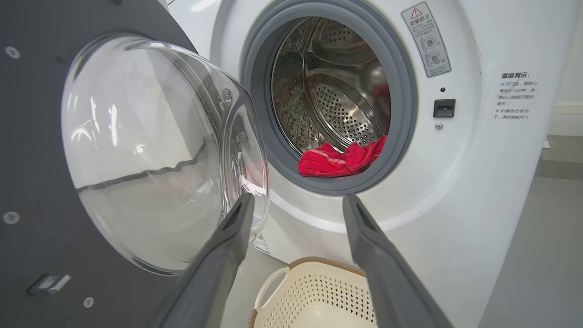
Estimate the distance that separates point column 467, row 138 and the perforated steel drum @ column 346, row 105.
about 47.3 cm
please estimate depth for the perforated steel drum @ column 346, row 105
about 70.9 cm
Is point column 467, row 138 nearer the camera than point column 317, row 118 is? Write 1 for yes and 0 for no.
1
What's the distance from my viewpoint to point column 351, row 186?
about 40.5 cm
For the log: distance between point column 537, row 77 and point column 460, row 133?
about 8.8 cm
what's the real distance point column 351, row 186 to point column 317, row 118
about 41.1 cm
